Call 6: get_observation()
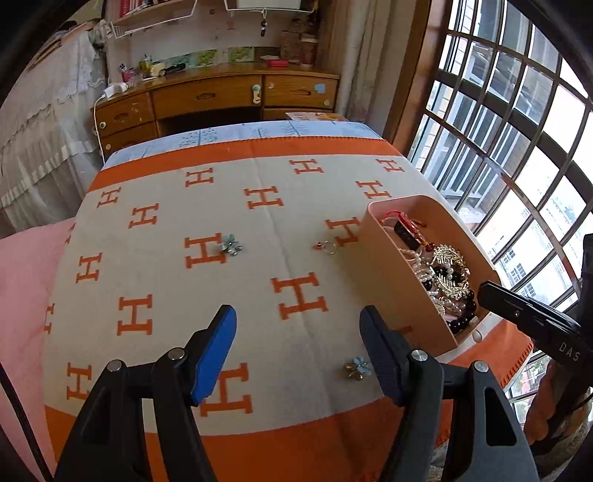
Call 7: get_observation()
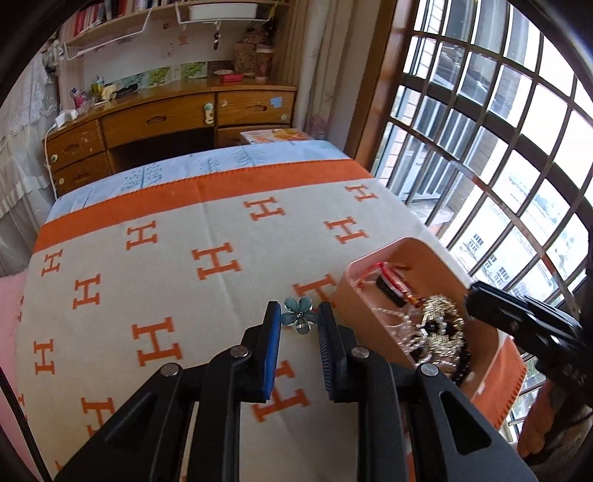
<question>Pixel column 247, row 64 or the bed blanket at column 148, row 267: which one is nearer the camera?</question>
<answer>the bed blanket at column 148, row 267</answer>
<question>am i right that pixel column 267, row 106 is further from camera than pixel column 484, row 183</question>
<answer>yep</answer>
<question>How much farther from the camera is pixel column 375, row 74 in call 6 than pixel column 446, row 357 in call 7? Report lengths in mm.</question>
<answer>556 millimetres</answer>
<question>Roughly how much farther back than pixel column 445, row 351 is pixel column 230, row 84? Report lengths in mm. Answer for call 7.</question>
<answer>~546 millimetres</answer>
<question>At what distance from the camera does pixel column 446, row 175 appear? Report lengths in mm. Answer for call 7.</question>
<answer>~589 millimetres</answer>
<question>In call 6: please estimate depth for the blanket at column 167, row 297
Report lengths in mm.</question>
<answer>~203 millimetres</answer>
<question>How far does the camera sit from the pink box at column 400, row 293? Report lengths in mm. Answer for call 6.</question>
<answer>~212 millimetres</answer>
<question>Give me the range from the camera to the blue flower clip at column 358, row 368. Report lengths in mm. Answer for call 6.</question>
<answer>~177 millimetres</answer>
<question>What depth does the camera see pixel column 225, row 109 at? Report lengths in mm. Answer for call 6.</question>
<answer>~842 millimetres</answer>
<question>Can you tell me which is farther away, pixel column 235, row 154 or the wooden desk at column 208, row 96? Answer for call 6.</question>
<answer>the wooden desk at column 208, row 96</answer>
